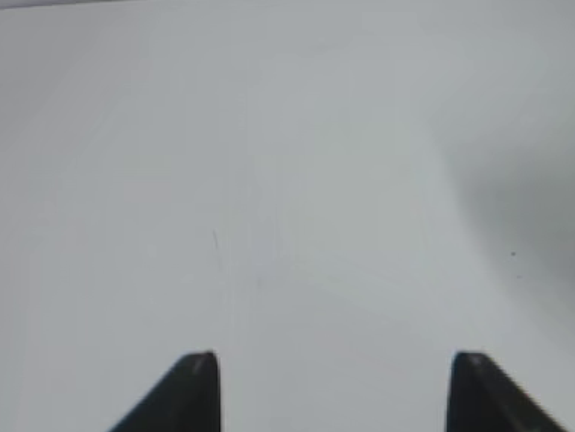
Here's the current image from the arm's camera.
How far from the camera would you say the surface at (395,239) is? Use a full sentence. In camera coordinates, the surface at (395,239) has a depth of 477 millimeters.
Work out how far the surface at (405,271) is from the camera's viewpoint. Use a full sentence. The range from the camera to the surface at (405,271) is 459 millimeters.
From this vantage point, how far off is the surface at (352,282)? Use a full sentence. The distance from the camera to the surface at (352,282) is 455 millimeters.
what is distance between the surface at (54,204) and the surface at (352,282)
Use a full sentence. From the surface at (54,204) to the surface at (352,282) it is 216 millimeters.
